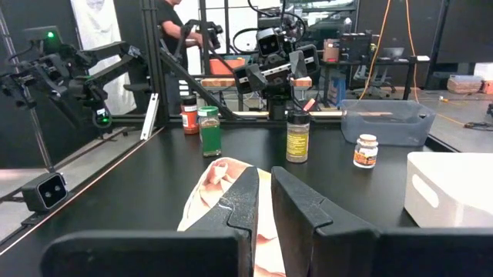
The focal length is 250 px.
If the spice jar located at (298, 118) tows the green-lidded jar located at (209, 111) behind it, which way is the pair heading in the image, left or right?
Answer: right
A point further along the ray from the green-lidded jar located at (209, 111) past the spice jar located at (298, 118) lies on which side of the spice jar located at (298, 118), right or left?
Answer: right
